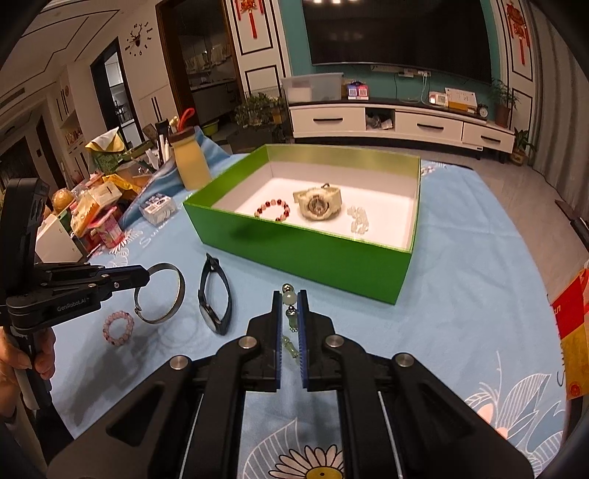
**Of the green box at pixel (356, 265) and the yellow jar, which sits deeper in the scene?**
the yellow jar

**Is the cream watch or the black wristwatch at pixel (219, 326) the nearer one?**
the black wristwatch

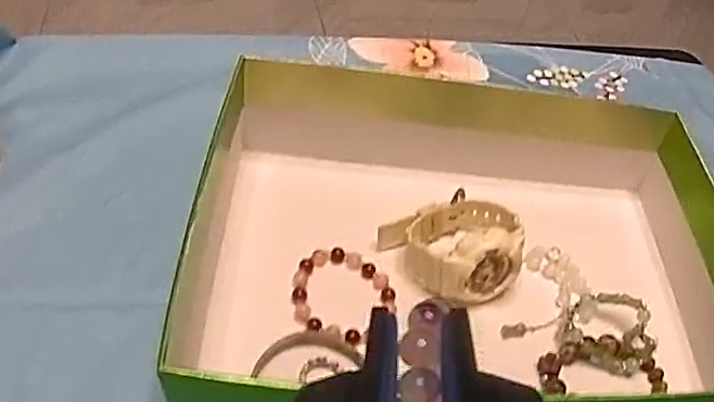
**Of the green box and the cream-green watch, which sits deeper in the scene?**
the green box

